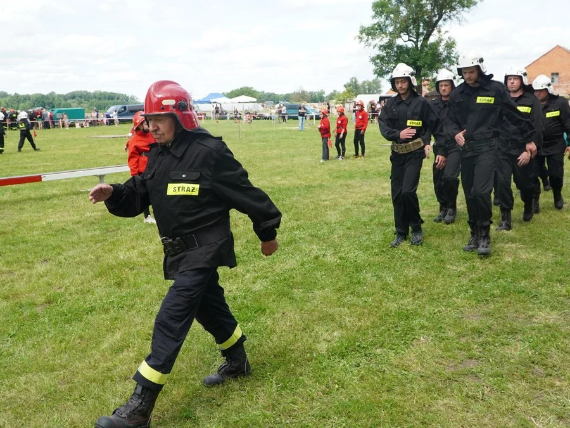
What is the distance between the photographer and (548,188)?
417 inches

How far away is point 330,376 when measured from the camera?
3827 mm

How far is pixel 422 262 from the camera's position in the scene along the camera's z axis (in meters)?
6.28

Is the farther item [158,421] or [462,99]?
[462,99]

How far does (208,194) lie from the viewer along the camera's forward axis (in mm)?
3345

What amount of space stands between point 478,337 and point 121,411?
282 cm

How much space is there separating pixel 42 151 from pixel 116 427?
22853mm

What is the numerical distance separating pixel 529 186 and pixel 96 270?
619 cm

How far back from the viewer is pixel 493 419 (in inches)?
126

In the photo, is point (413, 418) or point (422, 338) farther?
point (422, 338)

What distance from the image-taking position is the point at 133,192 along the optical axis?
12.0 ft

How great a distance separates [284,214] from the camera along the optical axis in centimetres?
941

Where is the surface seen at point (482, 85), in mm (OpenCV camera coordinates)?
(2403, -1559, 6467)

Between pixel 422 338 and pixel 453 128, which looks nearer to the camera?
pixel 422 338

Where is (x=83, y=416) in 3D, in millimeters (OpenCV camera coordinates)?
(-1319, 1321, 3464)

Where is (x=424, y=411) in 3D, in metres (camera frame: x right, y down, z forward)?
(0.87, 1.24, 3.33)

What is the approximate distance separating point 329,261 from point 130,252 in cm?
277

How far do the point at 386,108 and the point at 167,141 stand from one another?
14.8 feet

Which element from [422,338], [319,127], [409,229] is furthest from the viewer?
[319,127]

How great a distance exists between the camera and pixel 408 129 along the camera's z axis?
682cm

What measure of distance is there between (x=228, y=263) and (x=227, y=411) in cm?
96

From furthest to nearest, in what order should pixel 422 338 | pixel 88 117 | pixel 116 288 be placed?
1. pixel 88 117
2. pixel 116 288
3. pixel 422 338

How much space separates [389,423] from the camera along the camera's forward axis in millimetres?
3230
